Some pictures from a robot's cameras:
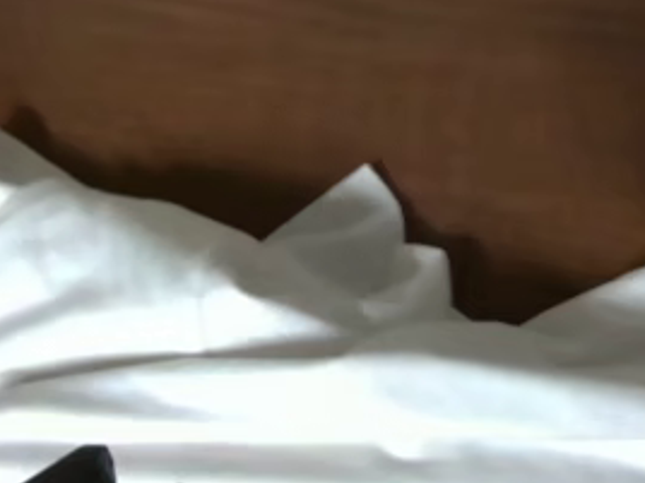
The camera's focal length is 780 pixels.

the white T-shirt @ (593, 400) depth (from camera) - 23.9 centimeters
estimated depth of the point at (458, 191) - 31.6 centimeters
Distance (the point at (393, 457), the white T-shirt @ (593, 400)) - 6.6 centimeters
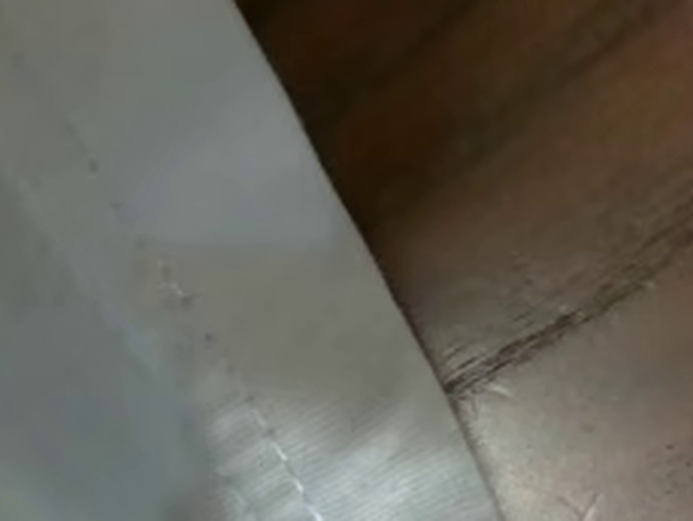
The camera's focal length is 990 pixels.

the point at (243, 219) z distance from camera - 7.7 centimeters
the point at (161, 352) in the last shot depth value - 8.0 centimeters
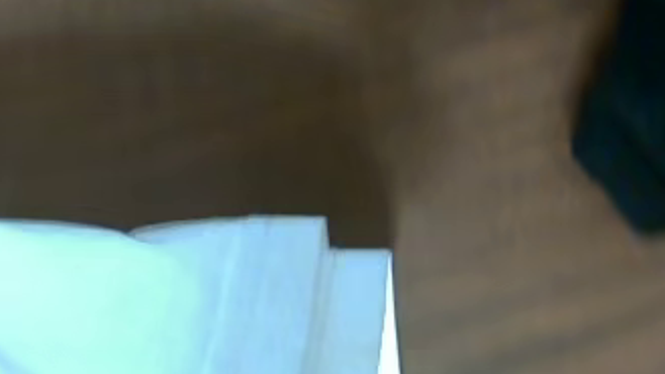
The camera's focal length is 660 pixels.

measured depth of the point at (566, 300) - 18.5 centimeters
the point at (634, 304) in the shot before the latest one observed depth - 8.4 centimeters
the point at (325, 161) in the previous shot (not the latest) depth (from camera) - 7.6 centimeters
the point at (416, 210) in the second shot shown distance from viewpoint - 7.8 centimeters
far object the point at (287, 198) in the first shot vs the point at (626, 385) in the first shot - The point at (287, 198) in the first shot
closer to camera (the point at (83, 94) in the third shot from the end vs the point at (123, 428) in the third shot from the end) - The point at (123, 428) in the third shot from the end
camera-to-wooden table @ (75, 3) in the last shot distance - 16.5 centimeters
